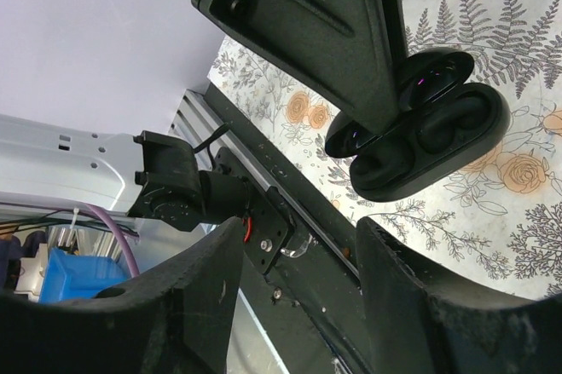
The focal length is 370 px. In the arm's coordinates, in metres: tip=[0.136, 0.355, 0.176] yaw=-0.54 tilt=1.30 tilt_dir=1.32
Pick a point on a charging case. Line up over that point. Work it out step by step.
Charging case: pixel (438, 146)
Spot straight below the gripper: (476, 253)
Offset right in the image ~ 0.051 m (as if seen from straight overhead; perspective puts the point's pixel left of the landing spot)
Offset up in the image ~ 0.026 m
Image right, in the arm's axes = (cos(yaw), sin(yaw)) = (cos(-0.54), sin(-0.54)) = (0.858, -0.514)
Image up, in the arm's axes = (-sin(yaw), cos(yaw)) = (0.514, 0.858)
Move = offset right * image right + offset up * image up = 0.051 * (0.858, -0.514) + 0.026 * (0.514, 0.858) = (0.057, -0.004) m
New position = tip + move = (0.136, 0.355) + (0.057, -0.004) = (0.193, 0.351) m
Length of the move = sqrt(0.057**2 + (-0.004)**2) = 0.057 m
Lined up before moving (within 0.02 m)? 0.057 >= 0.02, so no
